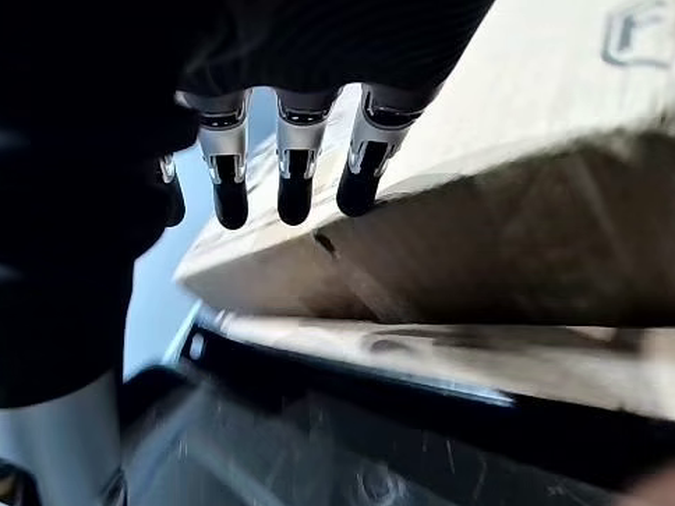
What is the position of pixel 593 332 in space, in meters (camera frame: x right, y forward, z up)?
(0.090, 0.169, -0.029)

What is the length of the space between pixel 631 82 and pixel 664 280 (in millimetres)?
59

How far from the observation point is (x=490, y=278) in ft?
0.595

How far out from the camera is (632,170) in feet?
0.412

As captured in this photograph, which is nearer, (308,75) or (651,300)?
(308,75)

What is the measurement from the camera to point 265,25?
66 mm

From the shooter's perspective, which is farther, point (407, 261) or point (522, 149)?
point (407, 261)

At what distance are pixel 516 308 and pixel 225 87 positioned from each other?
14.7 cm

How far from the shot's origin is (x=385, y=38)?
7.7 centimetres

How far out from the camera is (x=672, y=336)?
15.0 cm

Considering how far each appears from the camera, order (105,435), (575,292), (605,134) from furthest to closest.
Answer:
(575,292), (605,134), (105,435)

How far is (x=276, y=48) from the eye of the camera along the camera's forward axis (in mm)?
76

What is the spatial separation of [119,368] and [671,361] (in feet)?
0.514

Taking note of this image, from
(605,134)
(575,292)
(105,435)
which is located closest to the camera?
(105,435)

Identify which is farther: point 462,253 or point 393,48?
point 462,253

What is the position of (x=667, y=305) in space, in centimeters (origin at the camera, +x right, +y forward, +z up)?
(10.2, 15.2, -1.7)

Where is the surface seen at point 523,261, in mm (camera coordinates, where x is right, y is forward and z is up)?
(65, 167, -4)

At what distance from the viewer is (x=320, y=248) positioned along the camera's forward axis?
224 millimetres

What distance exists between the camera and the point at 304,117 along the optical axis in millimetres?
135

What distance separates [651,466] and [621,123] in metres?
0.097

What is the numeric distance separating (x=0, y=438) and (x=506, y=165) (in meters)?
0.141

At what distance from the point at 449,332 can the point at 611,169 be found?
104 millimetres

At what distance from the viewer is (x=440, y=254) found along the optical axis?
0.184 metres
